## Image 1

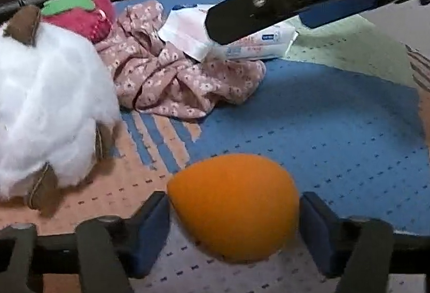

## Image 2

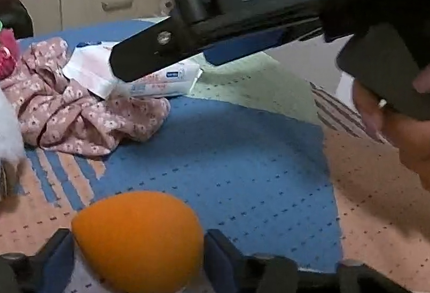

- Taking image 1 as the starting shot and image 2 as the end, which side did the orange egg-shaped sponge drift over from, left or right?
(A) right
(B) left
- A
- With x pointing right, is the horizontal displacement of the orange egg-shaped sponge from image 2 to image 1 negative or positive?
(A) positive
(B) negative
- A
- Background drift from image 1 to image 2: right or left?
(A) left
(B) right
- A
